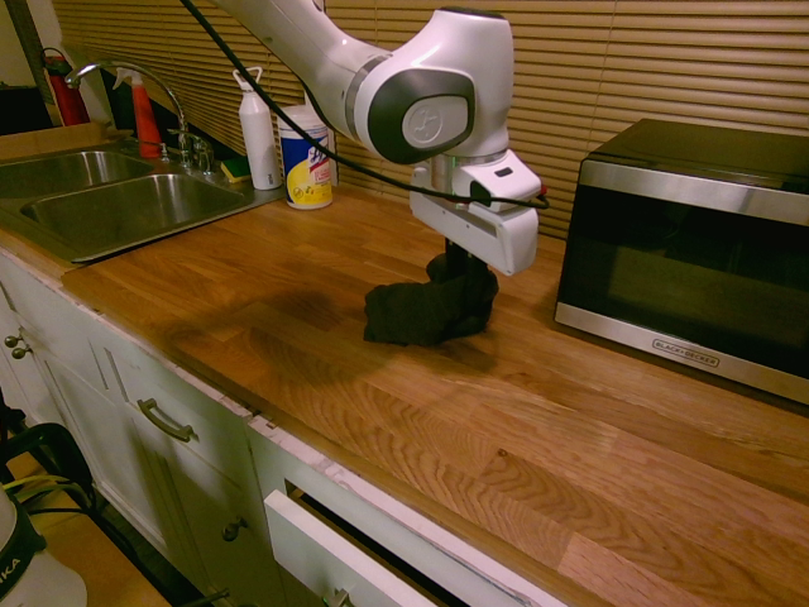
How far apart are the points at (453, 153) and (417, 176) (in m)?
0.111
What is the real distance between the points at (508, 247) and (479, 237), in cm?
5.2
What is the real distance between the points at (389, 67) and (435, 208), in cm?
21.3
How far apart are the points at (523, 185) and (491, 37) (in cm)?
14.1
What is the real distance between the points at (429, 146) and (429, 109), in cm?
3.2
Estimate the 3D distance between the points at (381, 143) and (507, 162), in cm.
15.3
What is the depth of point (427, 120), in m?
0.450
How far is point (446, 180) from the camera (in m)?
0.541
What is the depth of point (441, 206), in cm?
61.2
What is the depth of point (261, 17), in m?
0.446
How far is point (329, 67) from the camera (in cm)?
50.4
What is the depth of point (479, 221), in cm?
56.2
